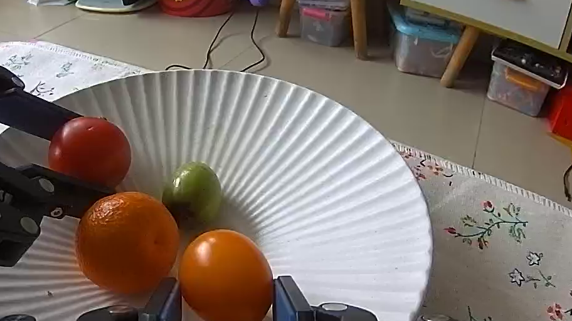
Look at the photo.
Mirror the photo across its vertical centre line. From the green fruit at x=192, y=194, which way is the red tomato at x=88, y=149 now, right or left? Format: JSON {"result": "right"}
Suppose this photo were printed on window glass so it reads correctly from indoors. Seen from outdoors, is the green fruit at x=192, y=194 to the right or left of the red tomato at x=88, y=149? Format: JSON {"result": "left"}
